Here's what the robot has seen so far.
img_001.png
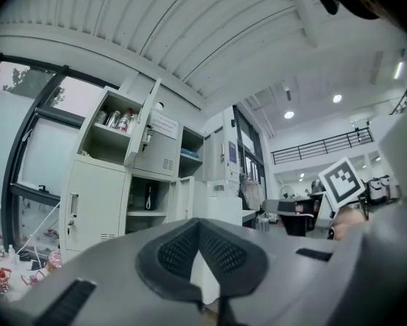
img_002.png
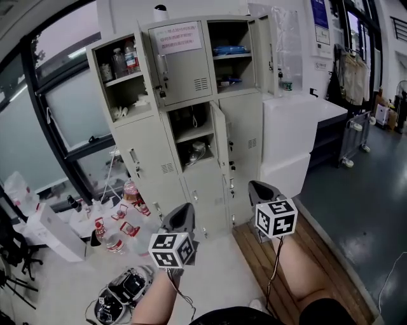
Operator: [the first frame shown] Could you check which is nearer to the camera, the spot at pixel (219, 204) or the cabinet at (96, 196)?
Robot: Between the spot at pixel (219, 204) and the cabinet at (96, 196), the lens is nearest to the cabinet at (96, 196).
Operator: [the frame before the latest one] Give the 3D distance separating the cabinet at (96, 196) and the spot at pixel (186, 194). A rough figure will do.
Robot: The spot at pixel (186, 194) lies at a distance from the cabinet at (96, 196) of about 17 in.
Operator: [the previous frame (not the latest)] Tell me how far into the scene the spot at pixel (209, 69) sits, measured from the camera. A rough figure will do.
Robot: Along the camera's viewing axis, the spot at pixel (209, 69) is 51 in out.
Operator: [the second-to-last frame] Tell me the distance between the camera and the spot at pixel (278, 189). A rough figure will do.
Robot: Along the camera's viewing axis, the spot at pixel (278, 189) is 218 in out.
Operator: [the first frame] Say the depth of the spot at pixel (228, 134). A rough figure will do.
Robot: The range from the camera to the spot at pixel (228, 134) is 93 in.
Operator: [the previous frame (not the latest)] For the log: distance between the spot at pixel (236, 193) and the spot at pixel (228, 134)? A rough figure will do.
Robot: The spot at pixel (228, 134) lies at a distance from the spot at pixel (236, 193) of about 50 in.
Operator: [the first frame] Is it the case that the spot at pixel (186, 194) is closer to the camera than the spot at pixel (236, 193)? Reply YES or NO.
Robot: YES.
